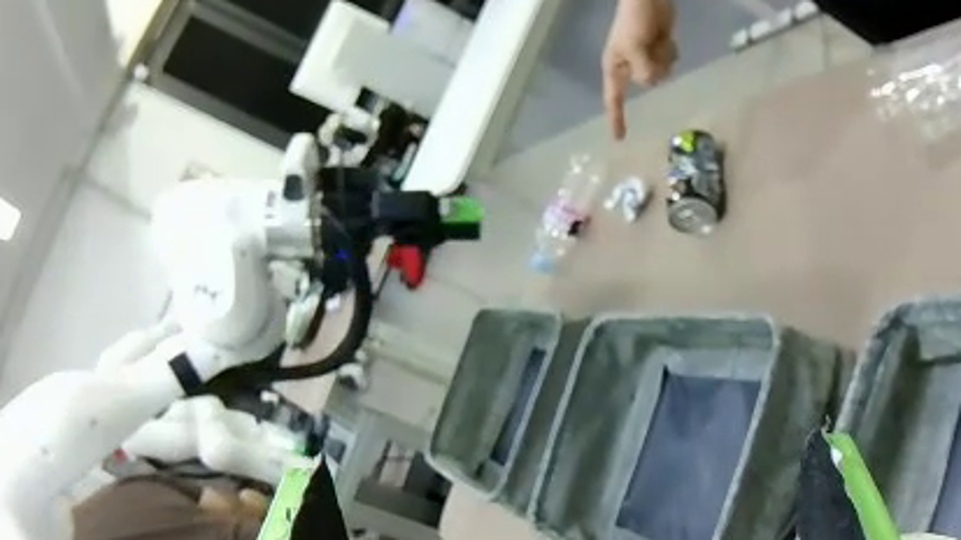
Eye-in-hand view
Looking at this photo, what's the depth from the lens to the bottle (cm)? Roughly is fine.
116 cm

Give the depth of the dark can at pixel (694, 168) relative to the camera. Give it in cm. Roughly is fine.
88 cm

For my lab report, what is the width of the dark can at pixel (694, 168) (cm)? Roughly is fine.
6 cm

